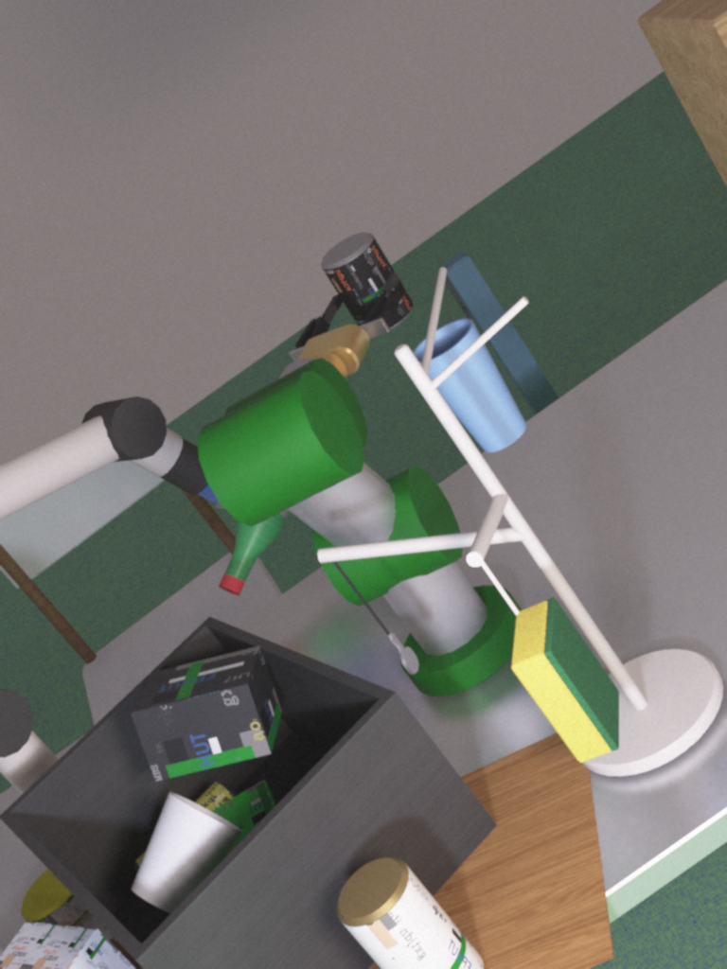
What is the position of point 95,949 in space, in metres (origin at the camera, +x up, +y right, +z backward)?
(-0.443, -0.256, -1.382)

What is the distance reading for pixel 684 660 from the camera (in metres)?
1.30

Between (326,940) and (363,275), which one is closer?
(326,940)

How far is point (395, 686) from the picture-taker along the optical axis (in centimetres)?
159.0

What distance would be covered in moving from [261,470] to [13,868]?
0.74 m

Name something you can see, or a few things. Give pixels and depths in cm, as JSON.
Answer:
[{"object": "cup", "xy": [474, 387], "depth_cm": 130.1}, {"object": "key", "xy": [405, 655], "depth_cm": 130.0}]

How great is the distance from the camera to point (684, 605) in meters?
1.40

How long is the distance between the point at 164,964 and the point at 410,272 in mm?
4579

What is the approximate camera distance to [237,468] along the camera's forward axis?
1.32m

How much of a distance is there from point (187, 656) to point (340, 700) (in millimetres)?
267

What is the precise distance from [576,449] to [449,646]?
397 millimetres

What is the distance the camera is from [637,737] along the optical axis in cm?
125.7

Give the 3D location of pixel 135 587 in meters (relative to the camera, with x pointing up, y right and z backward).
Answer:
(-0.323, -0.717, -4.567)

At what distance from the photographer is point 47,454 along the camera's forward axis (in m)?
1.72

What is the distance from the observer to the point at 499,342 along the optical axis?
7.975ft

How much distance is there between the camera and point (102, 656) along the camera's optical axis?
3019 mm

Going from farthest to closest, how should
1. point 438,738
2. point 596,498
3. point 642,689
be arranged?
point 596,498
point 438,738
point 642,689

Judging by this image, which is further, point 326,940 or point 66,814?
point 66,814
